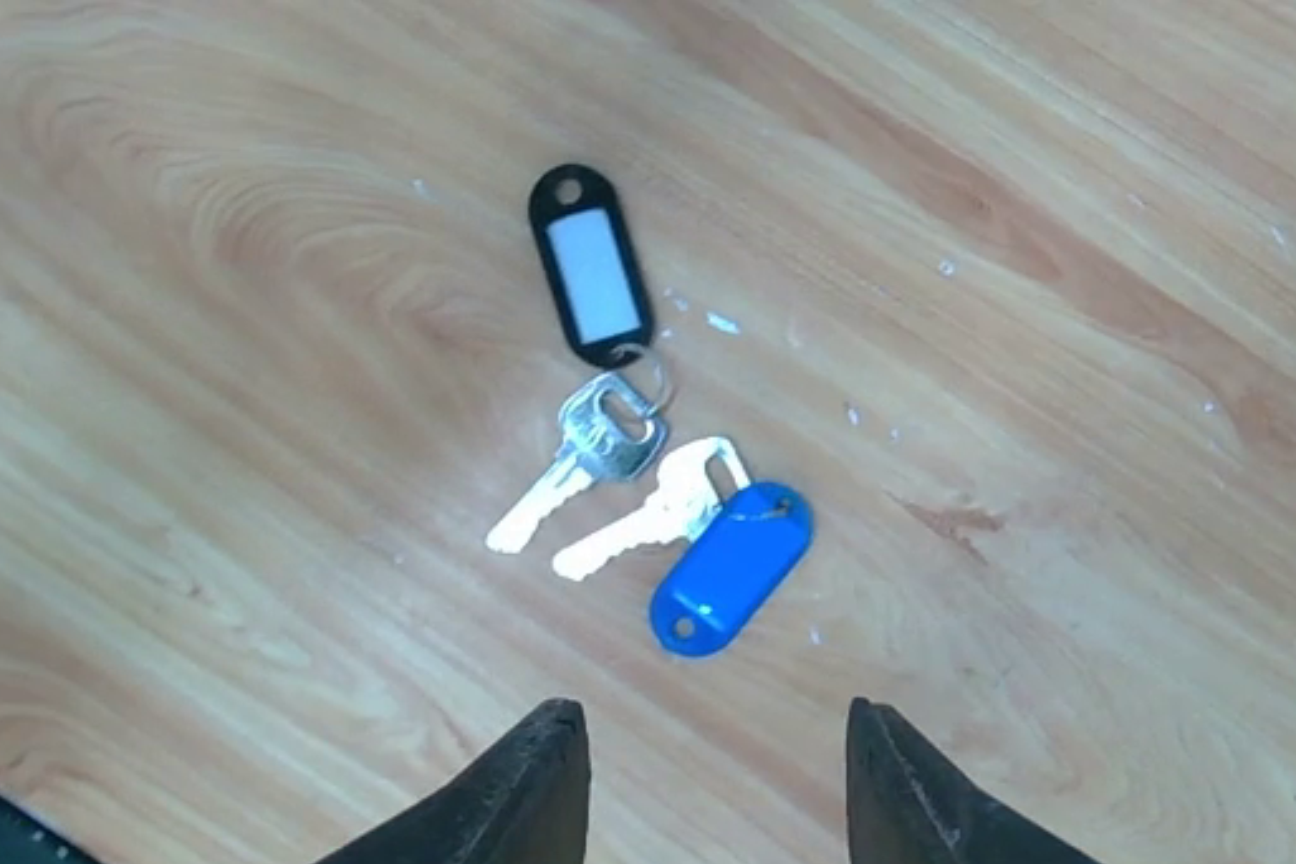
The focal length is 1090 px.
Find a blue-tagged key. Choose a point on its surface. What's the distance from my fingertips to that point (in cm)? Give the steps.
Where the fingertips would meet: pixel (673, 729), depth ≈ 14.9 cm
Blue-tagged key: pixel (738, 559), depth ≈ 26.1 cm
Forward = object depth - fingertip depth = 26.1 - 14.9 = 11.2 cm
Right of the fingertips ≈ 1.1 cm
Down from the fingertips ≈ -2.7 cm
Distance = sqrt(forward^2 + right^2 + down^2) = sqrt(11.2^2 + 1.1^2 + (-2.7)^2) = 11.6 cm
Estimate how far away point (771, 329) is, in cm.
25.8
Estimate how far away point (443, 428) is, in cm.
26.9
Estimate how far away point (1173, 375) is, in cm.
25.2
